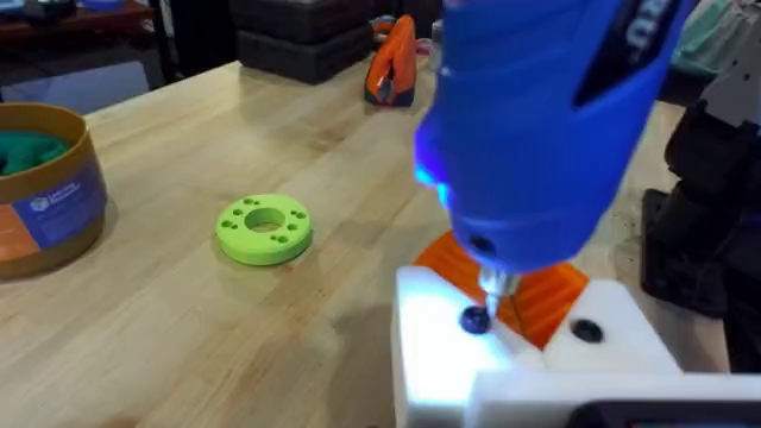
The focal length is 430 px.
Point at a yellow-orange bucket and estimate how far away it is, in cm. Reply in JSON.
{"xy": [54, 202], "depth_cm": 33.3}
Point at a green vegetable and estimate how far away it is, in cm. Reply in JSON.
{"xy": [26, 151], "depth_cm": 35.1}
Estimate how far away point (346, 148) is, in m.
0.58
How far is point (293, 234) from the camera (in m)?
0.40
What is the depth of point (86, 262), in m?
0.38
